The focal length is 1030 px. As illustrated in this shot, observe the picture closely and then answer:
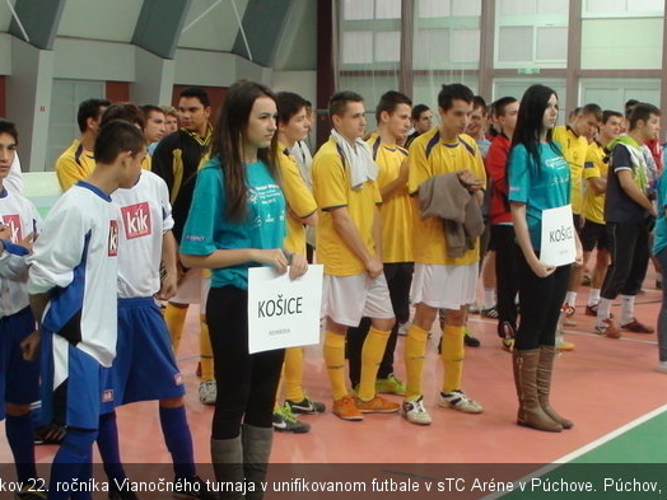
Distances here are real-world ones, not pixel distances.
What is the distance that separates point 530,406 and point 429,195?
1268 millimetres

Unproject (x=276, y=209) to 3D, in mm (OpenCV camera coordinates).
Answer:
(-217, -156, 3961)

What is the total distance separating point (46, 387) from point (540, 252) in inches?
108

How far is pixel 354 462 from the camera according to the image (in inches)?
198

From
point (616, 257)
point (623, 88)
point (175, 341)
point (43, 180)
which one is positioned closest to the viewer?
point (175, 341)

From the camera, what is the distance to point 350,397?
5.85m

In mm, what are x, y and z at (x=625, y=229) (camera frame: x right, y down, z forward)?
(2288, -159, 8102)

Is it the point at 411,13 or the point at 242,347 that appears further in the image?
the point at 411,13

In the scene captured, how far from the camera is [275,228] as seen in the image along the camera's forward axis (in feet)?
13.0

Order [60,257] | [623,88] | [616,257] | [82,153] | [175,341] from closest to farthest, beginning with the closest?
1. [60,257]
2. [82,153]
3. [175,341]
4. [616,257]
5. [623,88]

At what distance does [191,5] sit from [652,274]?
14115 millimetres

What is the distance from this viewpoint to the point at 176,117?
23.5 ft

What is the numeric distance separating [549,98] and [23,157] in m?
15.6

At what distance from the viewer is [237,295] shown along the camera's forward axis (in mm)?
3822

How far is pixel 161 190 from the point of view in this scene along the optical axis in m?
4.60

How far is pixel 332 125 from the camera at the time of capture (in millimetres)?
5813

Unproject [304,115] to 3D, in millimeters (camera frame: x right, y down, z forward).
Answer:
(-140, -659, 5050)

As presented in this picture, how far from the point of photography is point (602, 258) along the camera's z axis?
28.9 ft

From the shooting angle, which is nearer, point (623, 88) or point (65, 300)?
point (65, 300)

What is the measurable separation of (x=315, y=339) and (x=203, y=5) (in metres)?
20.1

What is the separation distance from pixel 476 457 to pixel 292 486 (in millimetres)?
998

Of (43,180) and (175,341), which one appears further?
(43,180)

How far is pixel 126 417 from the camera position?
5.81m
